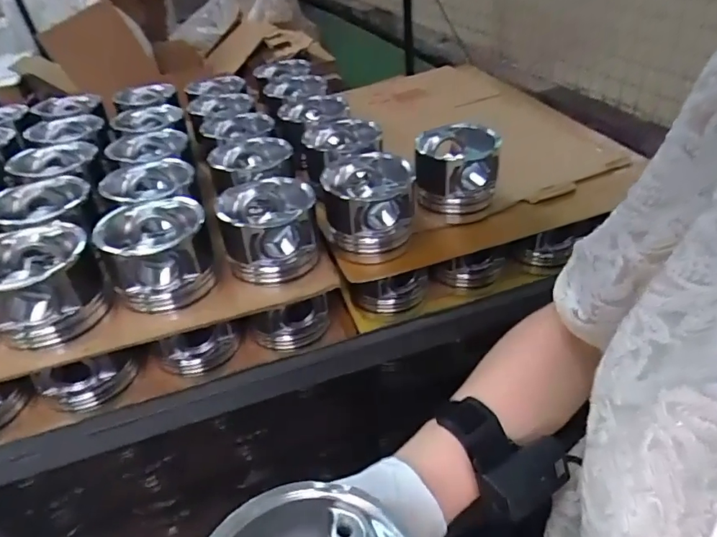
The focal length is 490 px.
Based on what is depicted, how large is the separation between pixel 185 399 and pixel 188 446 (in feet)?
0.711

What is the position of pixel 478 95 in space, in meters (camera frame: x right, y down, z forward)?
(0.245, -0.354, 0.990)

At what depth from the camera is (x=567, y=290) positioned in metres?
0.379

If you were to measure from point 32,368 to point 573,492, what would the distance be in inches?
20.65

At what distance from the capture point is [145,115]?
85.8 cm

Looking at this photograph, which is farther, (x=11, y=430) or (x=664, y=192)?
(x=11, y=430)

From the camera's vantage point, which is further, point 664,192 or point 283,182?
point 283,182

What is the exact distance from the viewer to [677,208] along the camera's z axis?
25.0cm

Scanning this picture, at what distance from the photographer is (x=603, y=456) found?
261 mm

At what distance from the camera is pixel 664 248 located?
0.859ft

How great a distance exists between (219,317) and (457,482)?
0.325 m

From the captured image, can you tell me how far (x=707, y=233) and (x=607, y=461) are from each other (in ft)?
0.414

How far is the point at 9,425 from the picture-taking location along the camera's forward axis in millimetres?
573

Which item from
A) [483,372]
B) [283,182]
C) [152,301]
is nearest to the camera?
[483,372]

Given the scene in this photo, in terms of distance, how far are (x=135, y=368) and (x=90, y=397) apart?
5.9cm

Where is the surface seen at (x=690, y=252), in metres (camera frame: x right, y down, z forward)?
(0.163, -0.008, 0.238)

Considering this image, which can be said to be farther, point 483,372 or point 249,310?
point 249,310

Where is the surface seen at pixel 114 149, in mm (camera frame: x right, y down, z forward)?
(-363, -177, 726)

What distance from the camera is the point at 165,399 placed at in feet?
1.794

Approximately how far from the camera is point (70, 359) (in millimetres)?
520

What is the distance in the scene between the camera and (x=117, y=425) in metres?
0.535

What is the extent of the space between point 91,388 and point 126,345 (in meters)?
0.089

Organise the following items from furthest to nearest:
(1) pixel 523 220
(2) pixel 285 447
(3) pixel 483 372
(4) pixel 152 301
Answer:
1. (2) pixel 285 447
2. (1) pixel 523 220
3. (4) pixel 152 301
4. (3) pixel 483 372
